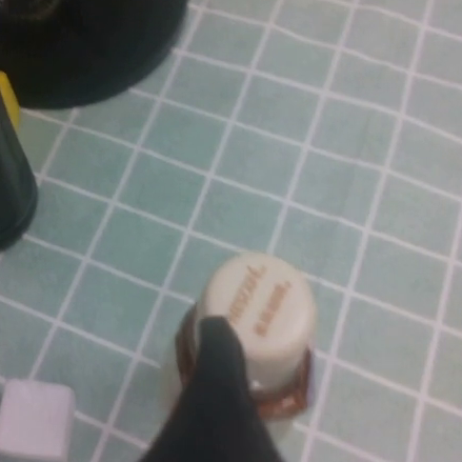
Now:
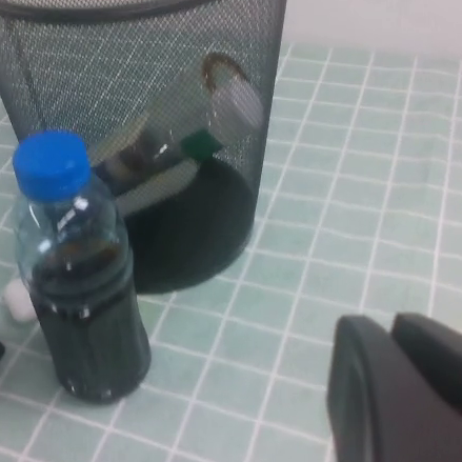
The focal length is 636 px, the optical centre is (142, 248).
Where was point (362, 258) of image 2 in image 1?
[318, 74]
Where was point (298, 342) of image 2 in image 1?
[223, 189]
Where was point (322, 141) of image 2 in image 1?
out of view
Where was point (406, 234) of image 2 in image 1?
[378, 43]
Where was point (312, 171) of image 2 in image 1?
out of view
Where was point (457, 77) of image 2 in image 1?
out of view
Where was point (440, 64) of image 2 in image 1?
out of view
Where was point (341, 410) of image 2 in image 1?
on the gripper
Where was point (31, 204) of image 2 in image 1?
out of view
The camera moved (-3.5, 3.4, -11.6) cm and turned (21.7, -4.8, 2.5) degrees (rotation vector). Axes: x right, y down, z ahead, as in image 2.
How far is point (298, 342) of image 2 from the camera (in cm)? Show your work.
Match in image 1: (223, 189)
Lens distortion: small
Corrected for the turn = (223, 189) rotated by (-21.7, 4.8, -2.5) degrees = (285, 431)
Shift in y = 431 - 342 = 89 px
Pixels from centre = 431 - 248 = 183 px
Depth = (focal length * move down - pixels from centre * move ahead) / shift = (636 * 3.4 - 183 * (-11.6)) / 89 = (2162.4 - (-2122.8)) / 89 = 4285.2 / 89 = 48.1 cm
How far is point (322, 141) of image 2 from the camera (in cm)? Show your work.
Match in image 1: out of view, so can't triangulate
Depth: about 65.5 cm
